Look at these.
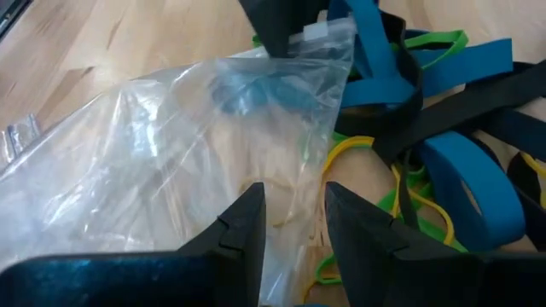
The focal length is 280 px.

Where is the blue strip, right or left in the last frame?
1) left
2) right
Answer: 2
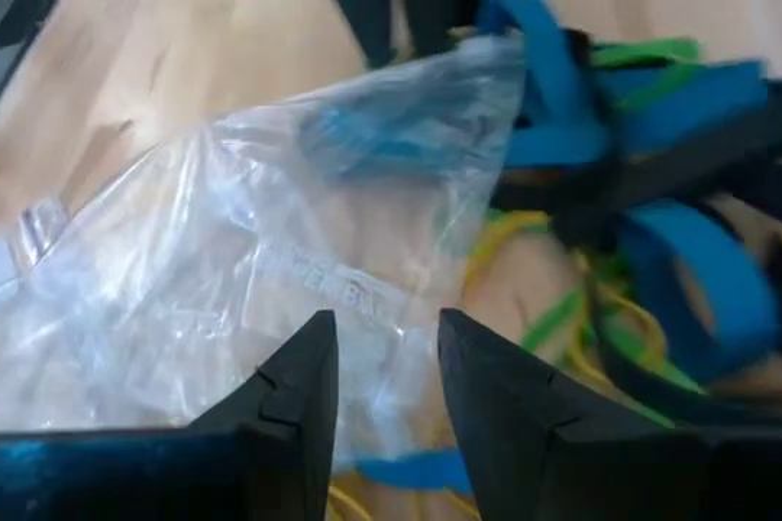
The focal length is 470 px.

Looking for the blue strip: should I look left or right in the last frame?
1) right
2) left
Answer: 1
